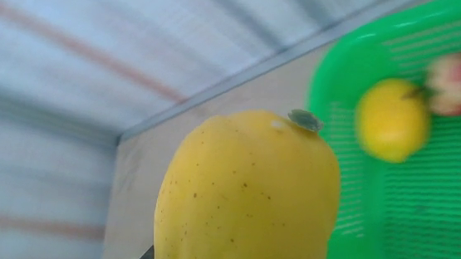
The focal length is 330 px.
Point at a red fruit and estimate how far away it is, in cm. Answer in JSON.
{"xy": [458, 80], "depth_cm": 27.5}
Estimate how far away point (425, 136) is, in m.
0.31
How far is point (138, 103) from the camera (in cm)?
74.5
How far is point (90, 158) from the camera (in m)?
0.87
